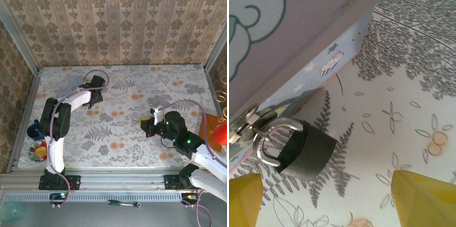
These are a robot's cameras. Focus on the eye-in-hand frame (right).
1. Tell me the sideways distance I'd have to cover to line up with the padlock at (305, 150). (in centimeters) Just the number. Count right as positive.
-1.1
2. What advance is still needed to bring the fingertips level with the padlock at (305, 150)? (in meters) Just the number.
0.009
